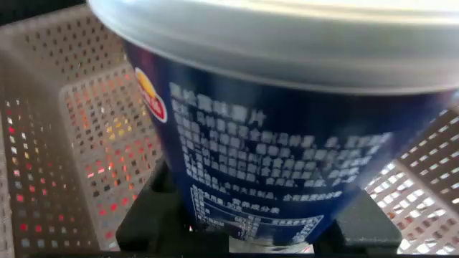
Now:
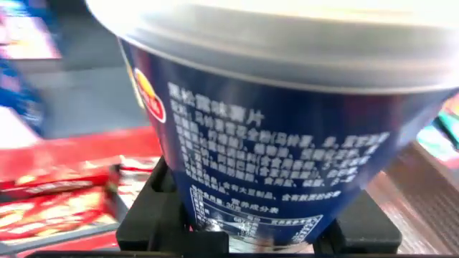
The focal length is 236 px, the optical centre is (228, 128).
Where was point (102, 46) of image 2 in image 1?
out of view
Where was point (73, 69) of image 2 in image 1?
out of view
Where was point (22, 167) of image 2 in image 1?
out of view
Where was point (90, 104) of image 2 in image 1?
out of view
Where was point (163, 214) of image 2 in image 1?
on the gripper
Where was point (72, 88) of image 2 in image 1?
out of view
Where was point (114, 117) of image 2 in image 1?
out of view
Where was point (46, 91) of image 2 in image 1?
out of view
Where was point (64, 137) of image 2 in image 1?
out of view
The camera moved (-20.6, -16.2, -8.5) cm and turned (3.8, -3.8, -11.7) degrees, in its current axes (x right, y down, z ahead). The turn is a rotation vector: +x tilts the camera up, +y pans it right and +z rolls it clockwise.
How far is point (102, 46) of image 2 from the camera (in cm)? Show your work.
Match in image 1: out of view, so can't triangulate
Depth by eye ≈ 36.9 cm
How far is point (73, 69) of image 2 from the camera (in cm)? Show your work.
Match in image 1: out of view, so can't triangulate
Depth by eye ≈ 33.3 cm
